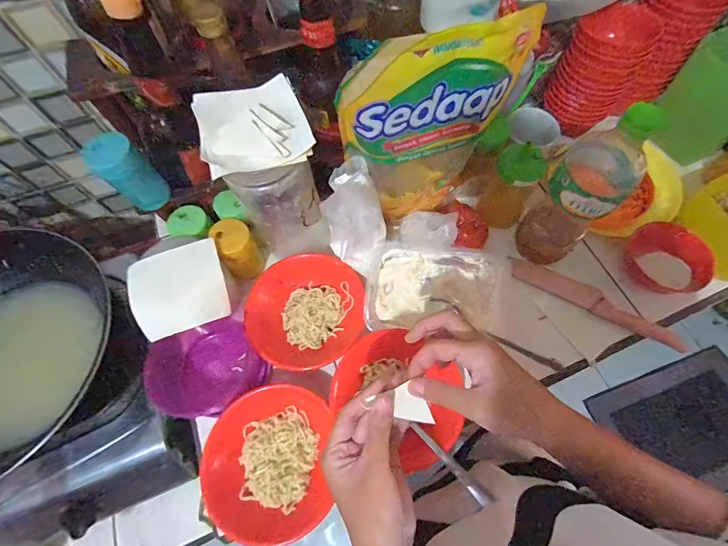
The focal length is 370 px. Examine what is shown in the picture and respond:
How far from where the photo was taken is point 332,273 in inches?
20.24

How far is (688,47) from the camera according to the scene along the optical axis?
48.0 cm

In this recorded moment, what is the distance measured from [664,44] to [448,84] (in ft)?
1.267

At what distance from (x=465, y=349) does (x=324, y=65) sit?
1.235 feet

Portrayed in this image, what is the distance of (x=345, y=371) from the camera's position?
0.450 m

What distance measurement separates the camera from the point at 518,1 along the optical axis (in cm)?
50.5

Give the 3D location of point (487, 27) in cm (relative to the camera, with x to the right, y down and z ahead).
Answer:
(10.7, -21.2, 30.4)

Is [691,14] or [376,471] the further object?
[691,14]

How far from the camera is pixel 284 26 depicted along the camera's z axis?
43.6 centimetres

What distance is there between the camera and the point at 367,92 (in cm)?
32.6

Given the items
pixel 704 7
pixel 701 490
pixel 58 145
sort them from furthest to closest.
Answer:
pixel 58 145, pixel 704 7, pixel 701 490

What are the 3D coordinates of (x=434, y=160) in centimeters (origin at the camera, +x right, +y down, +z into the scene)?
(8.8, -14.0, 44.6)

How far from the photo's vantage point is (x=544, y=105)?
590 mm

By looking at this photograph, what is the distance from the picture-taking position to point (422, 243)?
48.5cm

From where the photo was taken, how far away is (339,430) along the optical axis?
30.4cm

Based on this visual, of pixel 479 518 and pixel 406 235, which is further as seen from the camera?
pixel 406 235

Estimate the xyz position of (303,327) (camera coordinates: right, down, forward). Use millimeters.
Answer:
(-76, 68, 475)

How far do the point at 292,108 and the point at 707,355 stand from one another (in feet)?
5.864

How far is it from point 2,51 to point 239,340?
1.436 ft

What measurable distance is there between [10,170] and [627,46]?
0.913 m

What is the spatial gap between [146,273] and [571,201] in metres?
0.475

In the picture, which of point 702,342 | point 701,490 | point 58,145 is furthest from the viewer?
point 702,342

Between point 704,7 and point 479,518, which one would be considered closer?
point 479,518
